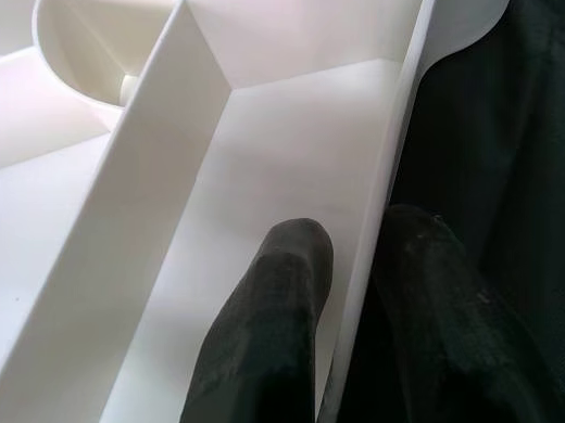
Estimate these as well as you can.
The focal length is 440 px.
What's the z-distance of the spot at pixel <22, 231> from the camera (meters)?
about 0.158 meters

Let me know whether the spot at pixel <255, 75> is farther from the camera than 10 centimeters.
yep

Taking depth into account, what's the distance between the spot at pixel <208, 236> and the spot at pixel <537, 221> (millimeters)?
about 90 millimeters

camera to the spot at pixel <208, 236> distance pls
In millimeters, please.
about 134 millimeters

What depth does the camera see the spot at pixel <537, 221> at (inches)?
about 4.2 inches

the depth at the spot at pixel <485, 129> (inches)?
about 4.9 inches

